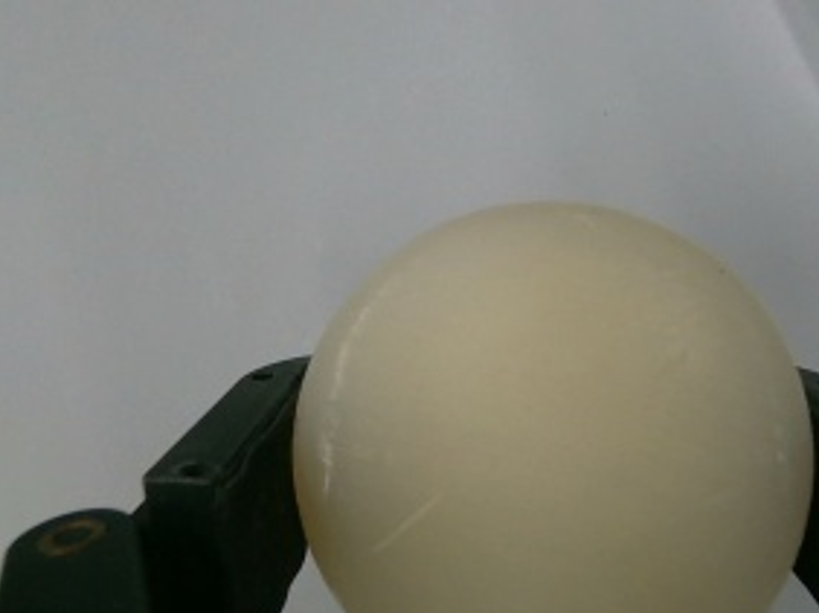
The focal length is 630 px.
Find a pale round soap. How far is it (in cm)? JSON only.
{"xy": [553, 431], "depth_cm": 7.1}
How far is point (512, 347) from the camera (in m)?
0.07
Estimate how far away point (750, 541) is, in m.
0.07
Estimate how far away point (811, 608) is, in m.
0.13
